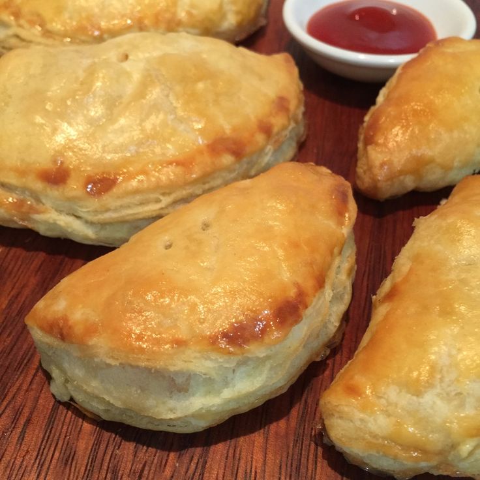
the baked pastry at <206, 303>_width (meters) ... 0.066
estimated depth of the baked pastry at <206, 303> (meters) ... 0.261
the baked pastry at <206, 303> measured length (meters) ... 0.110
